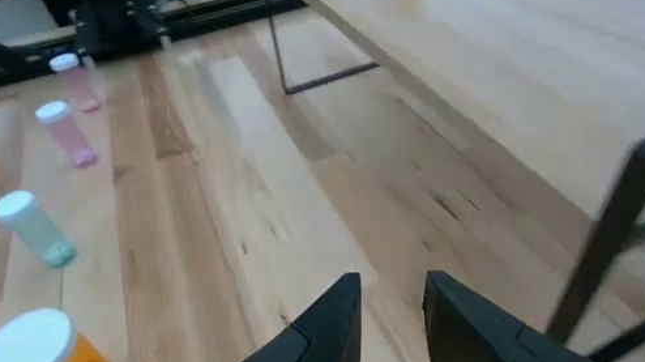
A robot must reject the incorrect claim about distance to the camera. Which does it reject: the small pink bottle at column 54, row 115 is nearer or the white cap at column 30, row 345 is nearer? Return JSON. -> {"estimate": "the small pink bottle is nearer"}
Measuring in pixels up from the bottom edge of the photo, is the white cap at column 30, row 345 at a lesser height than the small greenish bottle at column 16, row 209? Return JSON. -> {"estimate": "yes"}
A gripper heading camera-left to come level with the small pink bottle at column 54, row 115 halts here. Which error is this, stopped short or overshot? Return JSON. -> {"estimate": "stopped short"}
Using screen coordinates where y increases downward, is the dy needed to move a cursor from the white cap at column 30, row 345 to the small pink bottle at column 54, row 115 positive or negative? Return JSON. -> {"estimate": "negative"}
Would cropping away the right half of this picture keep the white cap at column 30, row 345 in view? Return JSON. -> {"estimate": "yes"}
